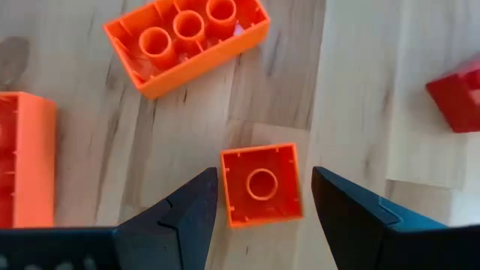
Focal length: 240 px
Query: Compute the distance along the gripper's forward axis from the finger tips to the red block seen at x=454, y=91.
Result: 2.5 cm from the fingertips.
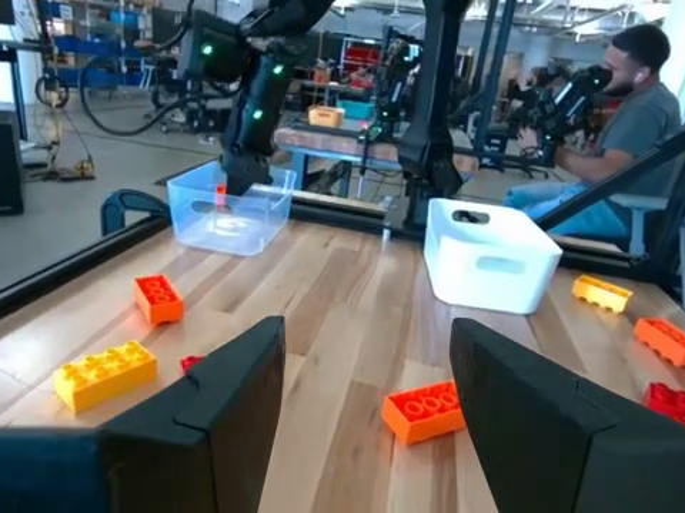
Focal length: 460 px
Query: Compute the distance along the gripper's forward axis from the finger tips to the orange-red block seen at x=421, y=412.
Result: 18.6 cm from the fingertips.
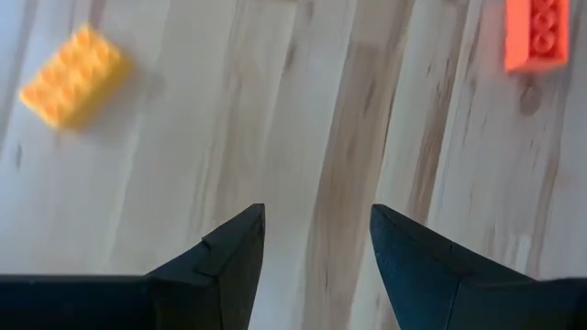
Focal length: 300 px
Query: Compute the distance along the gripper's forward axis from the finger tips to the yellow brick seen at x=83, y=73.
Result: 10.4 cm from the fingertips.
